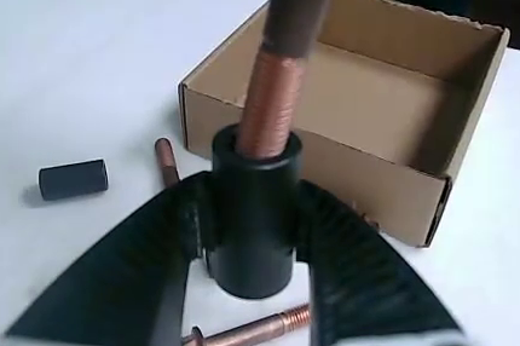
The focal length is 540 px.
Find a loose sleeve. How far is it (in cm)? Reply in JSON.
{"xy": [73, 179], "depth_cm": 29.5}
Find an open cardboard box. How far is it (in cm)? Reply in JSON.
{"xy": [357, 172], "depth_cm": 27.1}
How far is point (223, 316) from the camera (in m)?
0.251
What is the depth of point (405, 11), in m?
0.378
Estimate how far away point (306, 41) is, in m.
0.109
